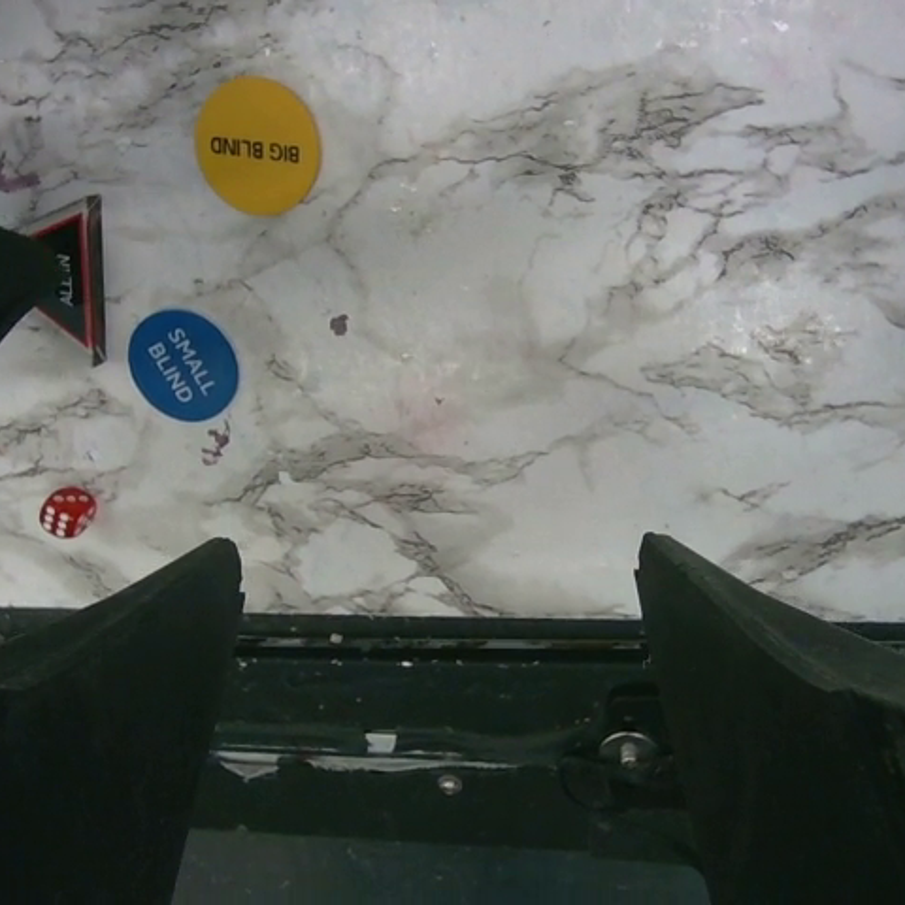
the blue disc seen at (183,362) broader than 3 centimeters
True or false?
true
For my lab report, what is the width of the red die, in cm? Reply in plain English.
The real-world width of the red die is close to 2.5 centimeters.
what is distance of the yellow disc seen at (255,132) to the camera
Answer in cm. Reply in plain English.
In camera coordinates, the yellow disc seen at (255,132) has a depth of 26.9 centimeters.
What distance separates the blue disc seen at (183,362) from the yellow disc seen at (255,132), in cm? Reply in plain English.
The vector from the blue disc seen at (183,362) to the yellow disc seen at (255,132) has a length of 9.9 centimeters.
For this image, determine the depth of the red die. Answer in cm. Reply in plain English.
The red die appears at a camera distance of 33.9 centimeters.
